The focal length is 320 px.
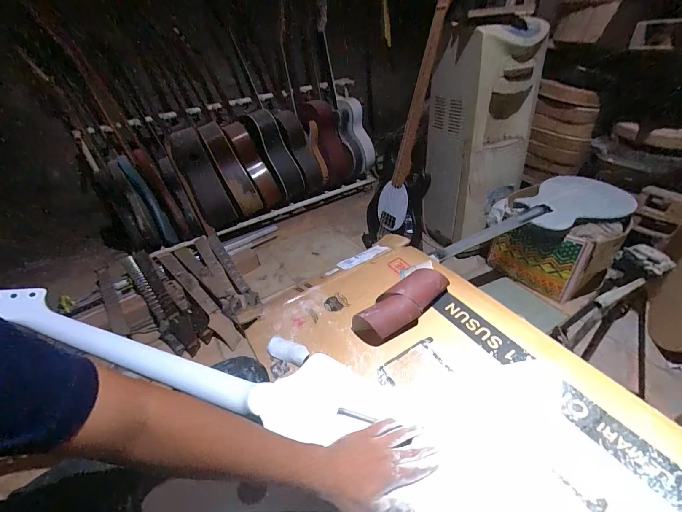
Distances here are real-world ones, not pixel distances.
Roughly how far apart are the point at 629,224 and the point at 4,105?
248.3 centimetres

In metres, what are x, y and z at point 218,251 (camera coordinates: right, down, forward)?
(-0.617, -0.020, 1.630)

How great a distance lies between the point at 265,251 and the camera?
69.28 inches

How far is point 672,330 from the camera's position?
102.7 cm

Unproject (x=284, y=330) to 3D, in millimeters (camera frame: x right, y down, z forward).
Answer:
(-130, 171, 743)

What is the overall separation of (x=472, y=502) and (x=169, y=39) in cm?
193.2

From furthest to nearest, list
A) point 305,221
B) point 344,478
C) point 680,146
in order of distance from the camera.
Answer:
point 305,221 → point 680,146 → point 344,478

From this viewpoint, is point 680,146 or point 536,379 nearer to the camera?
point 536,379

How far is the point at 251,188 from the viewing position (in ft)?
5.824

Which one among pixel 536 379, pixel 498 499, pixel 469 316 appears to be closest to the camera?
pixel 498 499

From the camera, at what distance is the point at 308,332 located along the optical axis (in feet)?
2.432

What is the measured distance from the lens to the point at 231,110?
64.29 inches

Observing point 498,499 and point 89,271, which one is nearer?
point 498,499

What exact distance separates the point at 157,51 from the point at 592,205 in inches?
75.51

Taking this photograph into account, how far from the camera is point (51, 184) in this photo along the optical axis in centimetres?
154.4

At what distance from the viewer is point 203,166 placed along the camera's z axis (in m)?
1.646

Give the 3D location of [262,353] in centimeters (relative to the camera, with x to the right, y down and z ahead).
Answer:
(-17.7, 21.9, 72.8)

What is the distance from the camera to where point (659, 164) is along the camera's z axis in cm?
115.7

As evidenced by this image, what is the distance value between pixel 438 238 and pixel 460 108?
559 millimetres

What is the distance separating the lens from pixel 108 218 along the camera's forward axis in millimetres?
1659

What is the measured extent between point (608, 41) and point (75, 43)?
204.3 centimetres

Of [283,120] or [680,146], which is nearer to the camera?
[680,146]

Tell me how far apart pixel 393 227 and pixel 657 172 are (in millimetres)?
958
